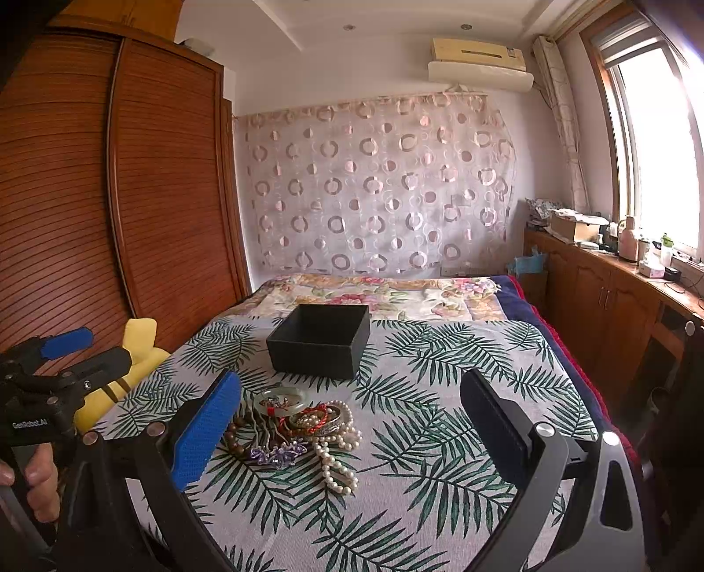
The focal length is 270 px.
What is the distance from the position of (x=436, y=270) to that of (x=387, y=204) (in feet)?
2.235

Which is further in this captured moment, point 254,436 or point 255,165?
point 255,165

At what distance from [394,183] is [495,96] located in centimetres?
122.8

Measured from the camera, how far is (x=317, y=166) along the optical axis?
204.7cm

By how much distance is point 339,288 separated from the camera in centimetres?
151.0

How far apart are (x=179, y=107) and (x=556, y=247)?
7.604 ft

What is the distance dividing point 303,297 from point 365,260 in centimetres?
100.2

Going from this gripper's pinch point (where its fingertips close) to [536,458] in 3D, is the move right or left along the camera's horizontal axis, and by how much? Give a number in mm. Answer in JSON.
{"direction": "right", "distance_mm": 50}

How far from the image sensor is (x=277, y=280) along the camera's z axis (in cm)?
158.6

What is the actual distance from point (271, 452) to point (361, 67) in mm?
2531

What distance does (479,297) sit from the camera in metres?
1.241

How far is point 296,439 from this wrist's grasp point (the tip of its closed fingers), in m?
0.178

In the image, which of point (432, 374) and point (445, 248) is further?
point (445, 248)

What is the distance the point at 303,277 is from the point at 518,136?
205.8 centimetres

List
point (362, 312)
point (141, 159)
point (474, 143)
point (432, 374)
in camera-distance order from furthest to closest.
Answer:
point (474, 143) → point (141, 159) → point (362, 312) → point (432, 374)

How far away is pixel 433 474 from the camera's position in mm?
211

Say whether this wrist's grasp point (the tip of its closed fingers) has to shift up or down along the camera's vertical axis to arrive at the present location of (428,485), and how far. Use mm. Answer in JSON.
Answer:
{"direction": "down", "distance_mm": 139}

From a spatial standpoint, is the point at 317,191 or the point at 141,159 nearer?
the point at 141,159

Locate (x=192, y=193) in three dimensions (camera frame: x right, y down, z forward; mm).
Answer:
(-751, -492, 1057)

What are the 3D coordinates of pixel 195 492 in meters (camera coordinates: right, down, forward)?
(-0.161, 0.202, 0.191)

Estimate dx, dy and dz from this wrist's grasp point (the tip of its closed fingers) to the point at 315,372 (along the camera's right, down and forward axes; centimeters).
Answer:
(-5.1, 7.0, 24.2)

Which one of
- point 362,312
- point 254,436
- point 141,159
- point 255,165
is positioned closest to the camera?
point 254,436

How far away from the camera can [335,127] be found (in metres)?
1.898

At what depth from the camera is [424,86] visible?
1.646 m

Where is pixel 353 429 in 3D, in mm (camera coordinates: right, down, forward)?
(3, 144, 271)

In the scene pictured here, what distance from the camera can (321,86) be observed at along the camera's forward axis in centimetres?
177.9

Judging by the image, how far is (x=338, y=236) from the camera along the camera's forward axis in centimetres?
223.8
